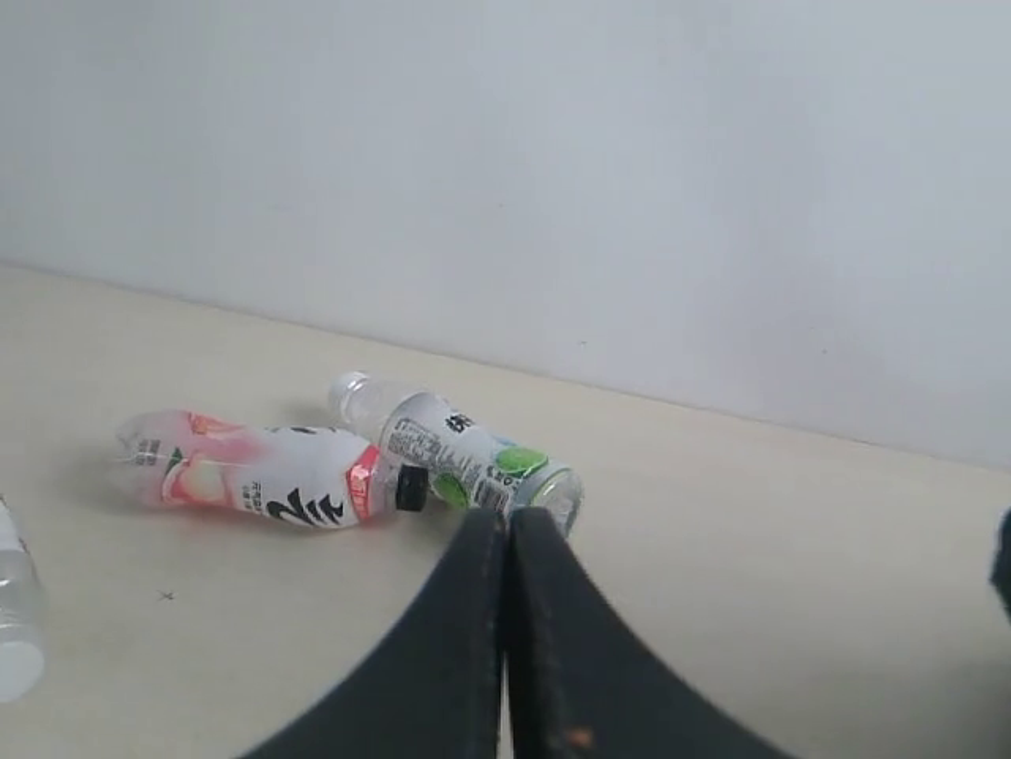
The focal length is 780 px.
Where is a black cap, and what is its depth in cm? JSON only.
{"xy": [413, 481], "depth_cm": 52.9}
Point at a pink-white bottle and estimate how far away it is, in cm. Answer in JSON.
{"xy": [296, 475], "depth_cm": 50.6}
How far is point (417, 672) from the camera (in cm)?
7.4
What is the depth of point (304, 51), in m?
0.70
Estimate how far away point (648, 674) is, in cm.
7.4
